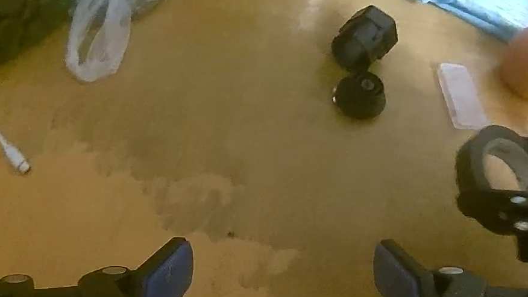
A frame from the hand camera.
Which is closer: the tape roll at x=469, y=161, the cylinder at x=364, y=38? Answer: The tape roll, by the look of it.
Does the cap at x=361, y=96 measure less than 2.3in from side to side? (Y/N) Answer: Y
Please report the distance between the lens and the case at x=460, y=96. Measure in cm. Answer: It's about 37.6cm away.
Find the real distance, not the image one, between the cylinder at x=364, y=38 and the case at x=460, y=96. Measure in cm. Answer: 10.6cm
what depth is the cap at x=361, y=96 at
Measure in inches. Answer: Around 13.5in.
